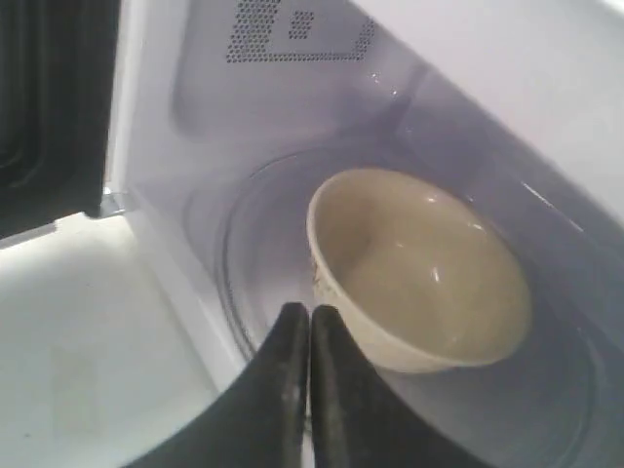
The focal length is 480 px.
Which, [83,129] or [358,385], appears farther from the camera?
[83,129]

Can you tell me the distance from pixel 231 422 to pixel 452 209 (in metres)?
0.270

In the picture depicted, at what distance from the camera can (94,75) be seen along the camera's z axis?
0.256 metres

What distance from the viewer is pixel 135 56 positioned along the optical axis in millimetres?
255

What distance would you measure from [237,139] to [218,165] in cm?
2.5

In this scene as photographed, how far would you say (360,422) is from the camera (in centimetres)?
7.0

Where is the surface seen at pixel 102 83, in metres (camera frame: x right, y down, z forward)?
(-0.112, -0.071, 0.260)

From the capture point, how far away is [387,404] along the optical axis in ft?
0.250

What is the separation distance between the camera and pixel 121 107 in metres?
0.273

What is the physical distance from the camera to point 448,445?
0.213 ft

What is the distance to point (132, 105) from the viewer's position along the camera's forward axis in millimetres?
276

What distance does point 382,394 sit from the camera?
0.079 metres

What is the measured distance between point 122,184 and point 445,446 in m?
0.287

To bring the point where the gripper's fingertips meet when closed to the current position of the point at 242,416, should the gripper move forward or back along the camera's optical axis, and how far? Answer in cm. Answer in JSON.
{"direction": "back", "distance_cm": 5.0}

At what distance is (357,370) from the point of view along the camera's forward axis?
0.086m

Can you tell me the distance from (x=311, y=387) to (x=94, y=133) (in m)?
0.235

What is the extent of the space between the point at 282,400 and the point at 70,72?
238 mm

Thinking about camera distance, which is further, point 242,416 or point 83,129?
point 83,129

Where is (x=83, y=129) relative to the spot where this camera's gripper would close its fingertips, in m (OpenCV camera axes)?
(-0.130, -0.081, 0.158)

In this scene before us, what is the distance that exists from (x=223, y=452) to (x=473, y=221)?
0.279 m

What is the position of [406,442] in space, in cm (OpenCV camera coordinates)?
(1.3, 3.0, 6.5)

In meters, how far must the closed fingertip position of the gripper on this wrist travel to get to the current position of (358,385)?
0.040

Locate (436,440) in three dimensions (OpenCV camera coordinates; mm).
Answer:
(17, 31, 66)
